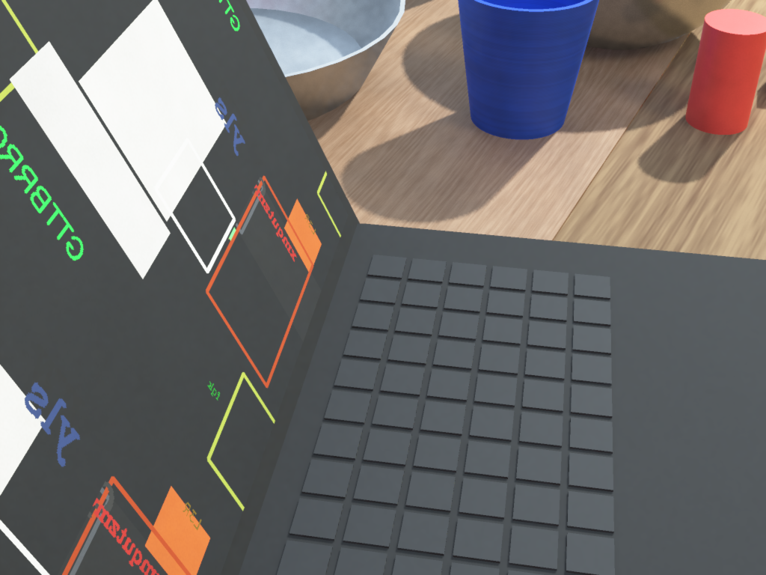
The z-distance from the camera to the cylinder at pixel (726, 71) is 57.9 cm.
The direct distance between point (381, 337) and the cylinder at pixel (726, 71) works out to 28.5 cm.
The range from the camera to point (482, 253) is 48.3 cm.
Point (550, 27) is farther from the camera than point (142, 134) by 19.8 cm.
